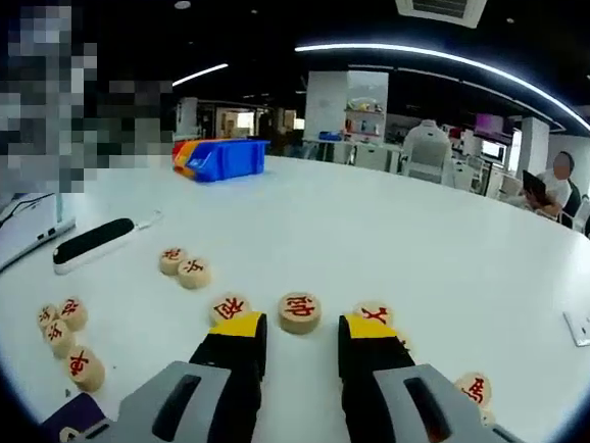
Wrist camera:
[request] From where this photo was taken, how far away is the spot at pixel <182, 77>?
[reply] Roughly 376.8 centimetres from the viewpoint.
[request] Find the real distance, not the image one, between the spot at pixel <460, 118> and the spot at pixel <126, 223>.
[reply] Looks like 589.0 centimetres.
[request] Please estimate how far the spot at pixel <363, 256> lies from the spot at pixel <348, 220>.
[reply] About 8.3 centimetres apart.
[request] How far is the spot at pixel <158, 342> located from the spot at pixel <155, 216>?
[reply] About 20.9 centimetres, straight-line.
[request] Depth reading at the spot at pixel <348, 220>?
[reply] About 27.0 centimetres.
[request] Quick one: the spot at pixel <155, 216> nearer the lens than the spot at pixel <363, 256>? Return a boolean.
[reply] False
